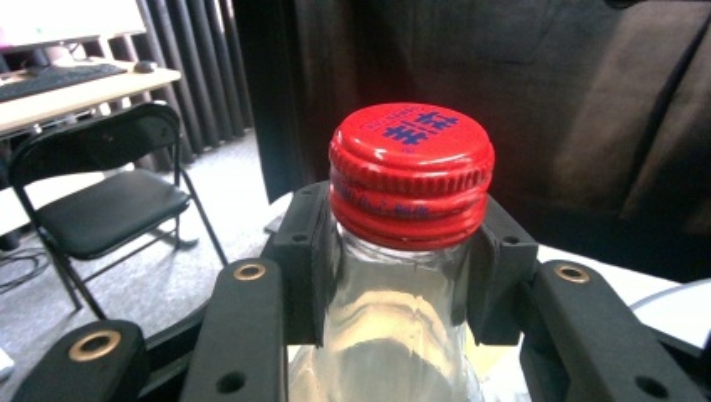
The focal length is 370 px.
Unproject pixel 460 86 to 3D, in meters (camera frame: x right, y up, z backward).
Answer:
(0.348, 0.384, -1.208)

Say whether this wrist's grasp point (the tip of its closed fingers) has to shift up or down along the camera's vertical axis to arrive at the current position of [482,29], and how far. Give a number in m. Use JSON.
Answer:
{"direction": "up", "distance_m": 0.527}

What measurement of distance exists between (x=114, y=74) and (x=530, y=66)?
1.419 m

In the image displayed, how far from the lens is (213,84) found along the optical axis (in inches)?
89.79

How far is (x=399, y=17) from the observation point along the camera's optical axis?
119.0 centimetres

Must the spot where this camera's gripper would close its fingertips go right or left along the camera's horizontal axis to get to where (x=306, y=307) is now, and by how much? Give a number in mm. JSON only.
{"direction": "left", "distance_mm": 21}

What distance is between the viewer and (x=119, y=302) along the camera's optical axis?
137.8 centimetres

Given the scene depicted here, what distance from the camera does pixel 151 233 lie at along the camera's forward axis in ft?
5.473

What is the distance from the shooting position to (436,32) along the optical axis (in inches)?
45.48

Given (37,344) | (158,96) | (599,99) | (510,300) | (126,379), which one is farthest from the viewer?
(158,96)

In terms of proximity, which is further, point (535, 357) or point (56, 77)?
point (56, 77)

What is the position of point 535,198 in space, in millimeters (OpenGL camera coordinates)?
(630, 11, -1269)

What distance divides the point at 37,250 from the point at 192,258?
748 mm

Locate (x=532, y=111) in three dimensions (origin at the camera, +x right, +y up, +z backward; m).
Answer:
(0.554, 0.283, -1.136)

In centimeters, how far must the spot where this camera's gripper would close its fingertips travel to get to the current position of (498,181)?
129.9

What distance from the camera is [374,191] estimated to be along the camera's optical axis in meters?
0.072

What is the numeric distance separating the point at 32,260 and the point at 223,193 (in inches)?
33.99

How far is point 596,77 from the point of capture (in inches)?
39.90

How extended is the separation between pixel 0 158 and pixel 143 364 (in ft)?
6.494

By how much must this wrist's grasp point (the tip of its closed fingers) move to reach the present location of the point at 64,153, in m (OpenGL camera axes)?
(-0.708, 0.123, -0.752)

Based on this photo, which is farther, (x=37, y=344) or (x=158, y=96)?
(x=158, y=96)

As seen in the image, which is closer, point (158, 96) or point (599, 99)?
point (599, 99)

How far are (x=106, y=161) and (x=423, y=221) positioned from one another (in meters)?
1.120

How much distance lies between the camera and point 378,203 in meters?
0.071

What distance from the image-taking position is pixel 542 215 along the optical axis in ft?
4.229

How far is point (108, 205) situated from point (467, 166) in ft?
4.461

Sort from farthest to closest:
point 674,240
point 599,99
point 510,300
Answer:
1. point 674,240
2. point 599,99
3. point 510,300
